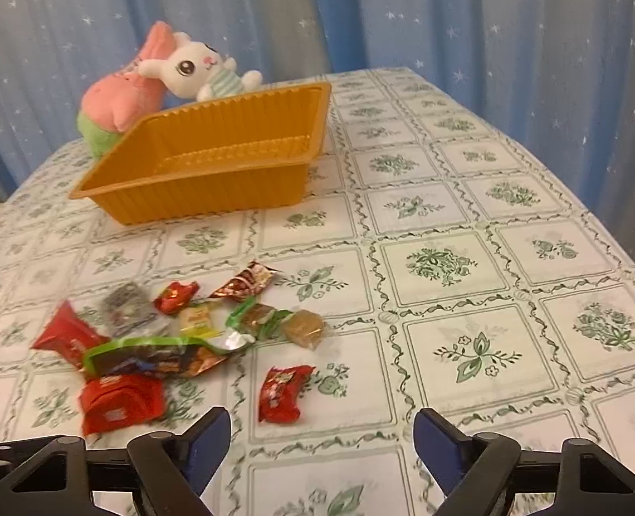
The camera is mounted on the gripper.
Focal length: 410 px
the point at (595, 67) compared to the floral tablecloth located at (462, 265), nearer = floral tablecloth located at (462, 265)
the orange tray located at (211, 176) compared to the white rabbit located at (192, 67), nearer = orange tray
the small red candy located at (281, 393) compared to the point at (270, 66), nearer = small red candy located at (281, 393)
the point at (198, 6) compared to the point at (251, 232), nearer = point at (251, 232)
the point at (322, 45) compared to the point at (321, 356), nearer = point at (321, 356)
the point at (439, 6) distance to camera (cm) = 74.6
